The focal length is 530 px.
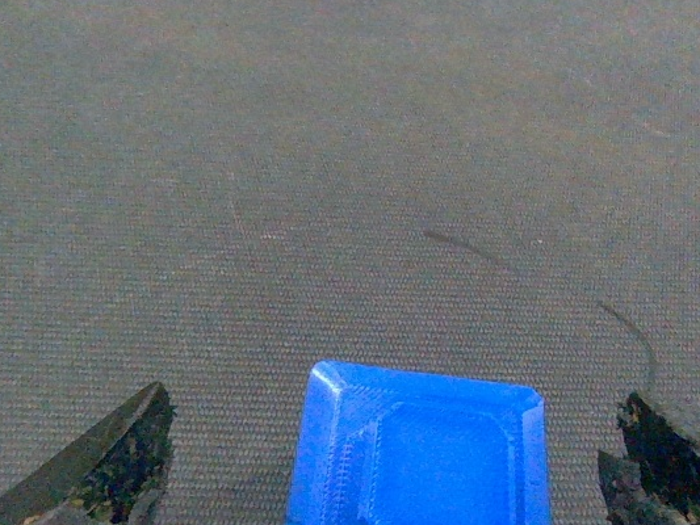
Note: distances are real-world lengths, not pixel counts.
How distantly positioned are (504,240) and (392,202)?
49 millimetres

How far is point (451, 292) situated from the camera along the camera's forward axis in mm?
199

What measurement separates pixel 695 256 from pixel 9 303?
26.4cm

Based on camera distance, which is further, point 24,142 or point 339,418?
point 24,142

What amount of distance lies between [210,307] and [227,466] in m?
0.058

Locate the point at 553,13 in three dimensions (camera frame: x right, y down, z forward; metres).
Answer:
(0.124, -0.151, 0.329)

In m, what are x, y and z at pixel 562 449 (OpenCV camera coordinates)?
(0.068, 0.060, 0.165)

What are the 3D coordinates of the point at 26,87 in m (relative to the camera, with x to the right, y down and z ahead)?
(-0.156, -0.085, 0.262)

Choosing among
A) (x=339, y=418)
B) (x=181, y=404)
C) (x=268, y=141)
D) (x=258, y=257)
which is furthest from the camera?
(x=268, y=141)

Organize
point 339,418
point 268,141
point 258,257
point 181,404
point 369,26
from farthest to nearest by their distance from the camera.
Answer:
1. point 369,26
2. point 268,141
3. point 258,257
4. point 181,404
5. point 339,418

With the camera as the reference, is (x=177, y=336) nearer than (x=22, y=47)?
Yes

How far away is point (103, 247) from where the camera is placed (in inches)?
8.11

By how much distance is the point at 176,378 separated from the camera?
0.174m

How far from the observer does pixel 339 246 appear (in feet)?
0.690

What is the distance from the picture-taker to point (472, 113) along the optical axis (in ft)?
0.866

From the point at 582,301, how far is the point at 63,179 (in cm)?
21.6

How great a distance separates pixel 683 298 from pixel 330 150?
0.157m

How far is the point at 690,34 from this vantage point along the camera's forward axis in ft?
1.055

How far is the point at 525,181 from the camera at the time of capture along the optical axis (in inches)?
9.29

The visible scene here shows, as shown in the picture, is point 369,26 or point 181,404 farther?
point 369,26

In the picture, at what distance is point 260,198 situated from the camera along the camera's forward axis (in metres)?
0.223

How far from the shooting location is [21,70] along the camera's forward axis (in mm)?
270
